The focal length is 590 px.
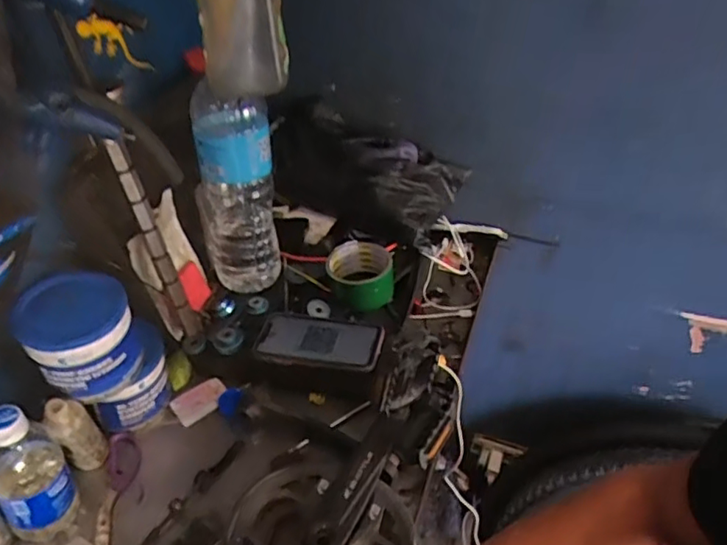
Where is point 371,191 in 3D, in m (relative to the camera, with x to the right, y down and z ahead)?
(0.012, -0.115, 0.832)

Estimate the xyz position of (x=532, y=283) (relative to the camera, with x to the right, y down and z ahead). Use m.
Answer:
(0.290, 0.018, 1.007)

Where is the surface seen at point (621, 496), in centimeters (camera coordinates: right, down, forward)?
(17.2, 14.9, 39.0)

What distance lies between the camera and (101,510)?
1.984 ft

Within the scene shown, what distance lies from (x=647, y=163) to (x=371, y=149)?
36.8cm

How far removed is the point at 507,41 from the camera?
540 mm

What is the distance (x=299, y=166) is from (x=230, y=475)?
429mm

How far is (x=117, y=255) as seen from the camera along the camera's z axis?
0.636 m

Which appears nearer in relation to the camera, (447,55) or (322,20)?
(447,55)

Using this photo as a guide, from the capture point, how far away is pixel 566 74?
57.5 centimetres

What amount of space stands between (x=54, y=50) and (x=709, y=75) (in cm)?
62.9

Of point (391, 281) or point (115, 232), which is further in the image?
point (391, 281)

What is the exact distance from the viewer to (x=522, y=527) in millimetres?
398

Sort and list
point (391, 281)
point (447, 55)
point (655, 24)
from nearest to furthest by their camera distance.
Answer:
point (655, 24) < point (447, 55) < point (391, 281)

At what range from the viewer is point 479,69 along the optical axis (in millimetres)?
665

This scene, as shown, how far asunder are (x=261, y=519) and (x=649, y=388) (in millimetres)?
797

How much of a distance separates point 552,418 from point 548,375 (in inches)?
4.74

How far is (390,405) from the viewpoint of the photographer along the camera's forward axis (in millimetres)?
626

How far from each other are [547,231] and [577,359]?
0.289 meters

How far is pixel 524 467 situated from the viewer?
121.3 cm

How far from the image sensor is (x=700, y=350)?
99.0 cm

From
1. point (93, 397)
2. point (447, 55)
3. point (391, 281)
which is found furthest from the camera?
point (391, 281)

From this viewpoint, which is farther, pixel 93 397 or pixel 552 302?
pixel 552 302
